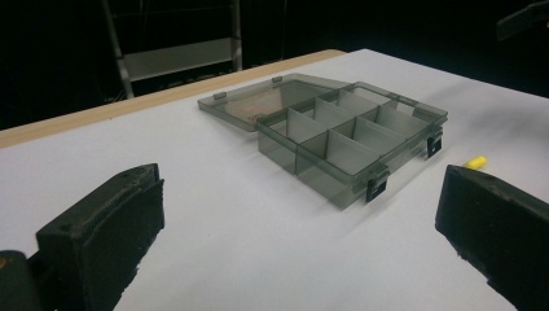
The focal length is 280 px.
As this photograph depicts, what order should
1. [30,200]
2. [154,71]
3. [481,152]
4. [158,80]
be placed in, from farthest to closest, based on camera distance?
[158,80], [154,71], [481,152], [30,200]

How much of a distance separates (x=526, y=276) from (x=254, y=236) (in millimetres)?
189

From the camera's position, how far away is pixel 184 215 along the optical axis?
250 millimetres

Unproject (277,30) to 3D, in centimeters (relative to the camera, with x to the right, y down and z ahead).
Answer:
(1.9, -76.9, 172.2)

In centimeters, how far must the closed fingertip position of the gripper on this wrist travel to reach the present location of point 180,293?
14.1

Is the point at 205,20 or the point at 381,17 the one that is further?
the point at 205,20

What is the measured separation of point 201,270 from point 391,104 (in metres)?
0.30

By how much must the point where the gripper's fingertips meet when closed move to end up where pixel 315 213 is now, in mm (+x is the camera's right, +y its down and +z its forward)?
(27, 45, 143)

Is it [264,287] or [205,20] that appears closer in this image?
[264,287]

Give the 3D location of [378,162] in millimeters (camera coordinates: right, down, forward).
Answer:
(94, 6, 254)

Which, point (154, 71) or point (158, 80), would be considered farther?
point (158, 80)

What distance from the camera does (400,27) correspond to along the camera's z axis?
107.5cm

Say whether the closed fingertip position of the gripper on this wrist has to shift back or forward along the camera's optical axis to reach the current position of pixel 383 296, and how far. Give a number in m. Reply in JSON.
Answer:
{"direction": "forward", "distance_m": 0.083}

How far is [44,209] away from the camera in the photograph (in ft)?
0.82

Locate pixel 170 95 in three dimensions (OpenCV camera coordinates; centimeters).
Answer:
(-18.0, -10.4, 48.4)

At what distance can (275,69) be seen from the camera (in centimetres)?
59.1

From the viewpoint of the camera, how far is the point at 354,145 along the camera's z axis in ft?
0.91

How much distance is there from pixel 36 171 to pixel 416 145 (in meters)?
0.40

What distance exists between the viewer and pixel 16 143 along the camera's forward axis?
381mm

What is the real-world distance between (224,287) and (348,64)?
1.702 feet

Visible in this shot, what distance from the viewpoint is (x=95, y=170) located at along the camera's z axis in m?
0.29

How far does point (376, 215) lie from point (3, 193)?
350mm

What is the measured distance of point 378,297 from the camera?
0.642 feet

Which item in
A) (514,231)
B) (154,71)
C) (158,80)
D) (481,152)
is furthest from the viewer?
(158,80)

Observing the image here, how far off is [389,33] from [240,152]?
1065 millimetres

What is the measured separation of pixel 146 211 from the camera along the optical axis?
7.8 cm

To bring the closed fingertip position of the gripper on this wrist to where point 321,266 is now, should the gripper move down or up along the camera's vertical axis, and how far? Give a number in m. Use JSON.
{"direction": "down", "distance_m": 0.077}
